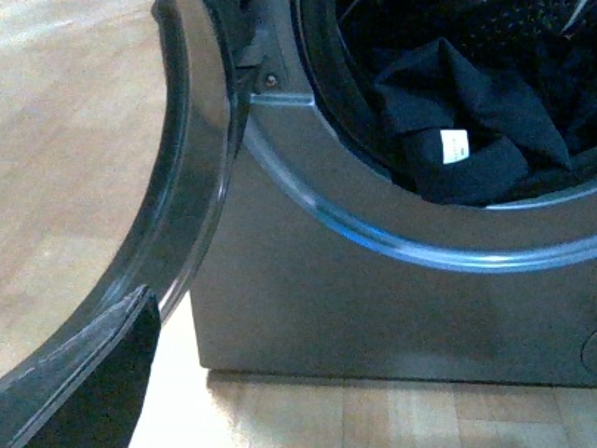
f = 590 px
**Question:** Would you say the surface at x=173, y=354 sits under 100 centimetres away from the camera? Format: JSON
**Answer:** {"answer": true}

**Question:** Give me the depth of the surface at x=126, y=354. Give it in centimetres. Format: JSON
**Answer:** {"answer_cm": 8.9}

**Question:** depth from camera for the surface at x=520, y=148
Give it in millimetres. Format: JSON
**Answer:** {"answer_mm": 500}

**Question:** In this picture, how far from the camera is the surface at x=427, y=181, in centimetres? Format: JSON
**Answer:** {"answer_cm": 50.3}

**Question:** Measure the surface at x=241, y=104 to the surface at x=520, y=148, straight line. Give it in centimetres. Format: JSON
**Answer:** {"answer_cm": 24.3}

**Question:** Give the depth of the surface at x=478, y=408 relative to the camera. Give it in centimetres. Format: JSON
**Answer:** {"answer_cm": 66.4}

